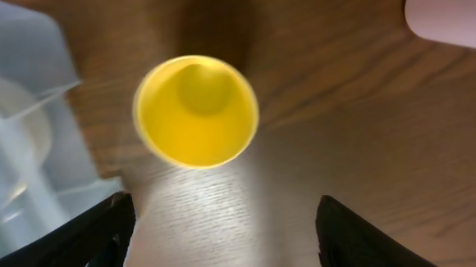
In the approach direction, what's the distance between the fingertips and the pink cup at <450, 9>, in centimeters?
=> 12 centimeters
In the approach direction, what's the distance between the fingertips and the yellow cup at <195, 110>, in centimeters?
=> 16 centimeters
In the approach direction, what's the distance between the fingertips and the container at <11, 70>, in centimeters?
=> 16 centimeters
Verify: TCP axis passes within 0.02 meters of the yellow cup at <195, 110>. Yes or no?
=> no
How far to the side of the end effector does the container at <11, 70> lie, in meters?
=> left 0.19 meters
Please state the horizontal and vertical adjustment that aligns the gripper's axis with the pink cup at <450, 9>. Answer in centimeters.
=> right 15 centimeters, then up 6 centimeters
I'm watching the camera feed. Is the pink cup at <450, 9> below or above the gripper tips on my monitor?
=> above
